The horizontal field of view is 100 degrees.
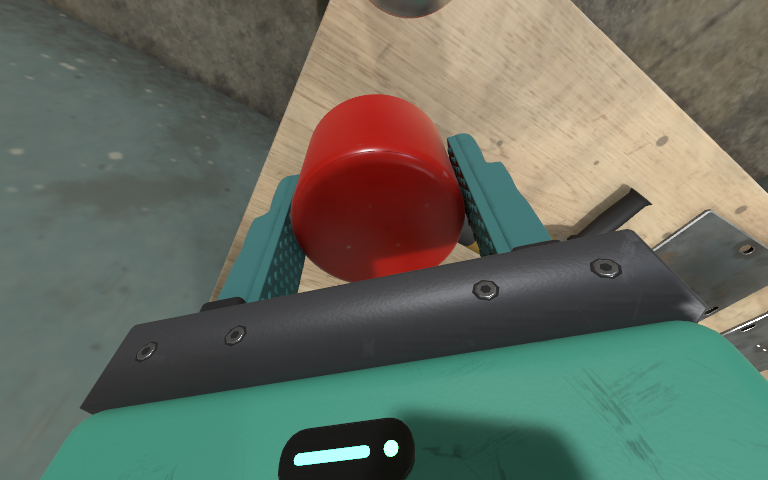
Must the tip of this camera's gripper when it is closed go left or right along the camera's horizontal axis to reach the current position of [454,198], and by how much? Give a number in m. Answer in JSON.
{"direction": "right", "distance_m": 0.027}

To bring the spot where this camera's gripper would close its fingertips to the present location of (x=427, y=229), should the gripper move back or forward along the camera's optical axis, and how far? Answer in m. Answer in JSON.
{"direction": "back", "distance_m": 0.032}

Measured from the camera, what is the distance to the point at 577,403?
42mm

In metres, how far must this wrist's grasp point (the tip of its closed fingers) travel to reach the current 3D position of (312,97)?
0.22

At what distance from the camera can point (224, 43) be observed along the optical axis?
3.484ft

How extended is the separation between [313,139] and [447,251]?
0.228ft

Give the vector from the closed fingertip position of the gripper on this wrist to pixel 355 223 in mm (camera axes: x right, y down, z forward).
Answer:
(-7, 24, -35)

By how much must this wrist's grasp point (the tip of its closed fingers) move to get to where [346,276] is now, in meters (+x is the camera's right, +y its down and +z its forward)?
(-0.012, 0.045, -0.017)

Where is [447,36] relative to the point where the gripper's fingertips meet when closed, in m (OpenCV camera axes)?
(0.060, -0.153, 0.143)

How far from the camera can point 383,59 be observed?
0.995 feet

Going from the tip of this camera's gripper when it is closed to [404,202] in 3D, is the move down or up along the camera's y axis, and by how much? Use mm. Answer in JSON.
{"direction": "down", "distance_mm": 17}

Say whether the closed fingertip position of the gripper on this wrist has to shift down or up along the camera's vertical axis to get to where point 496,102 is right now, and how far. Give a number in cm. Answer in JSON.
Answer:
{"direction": "up", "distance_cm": 11.0}

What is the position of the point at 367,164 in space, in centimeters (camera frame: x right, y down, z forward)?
(-0.5, -2.3, 10.0)

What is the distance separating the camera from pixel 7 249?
1.656 feet

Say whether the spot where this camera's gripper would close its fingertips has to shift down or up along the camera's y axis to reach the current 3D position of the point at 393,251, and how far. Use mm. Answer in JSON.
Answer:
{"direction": "down", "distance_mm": 34}

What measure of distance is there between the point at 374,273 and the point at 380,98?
0.232ft

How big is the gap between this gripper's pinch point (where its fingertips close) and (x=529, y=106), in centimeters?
26.4

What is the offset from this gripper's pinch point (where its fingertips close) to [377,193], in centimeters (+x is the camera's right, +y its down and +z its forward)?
(0.1, 1.5, -4.2)

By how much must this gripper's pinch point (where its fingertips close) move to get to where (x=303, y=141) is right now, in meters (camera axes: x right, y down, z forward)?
(-0.084, -0.077, 0.203)

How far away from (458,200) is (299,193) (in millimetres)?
54
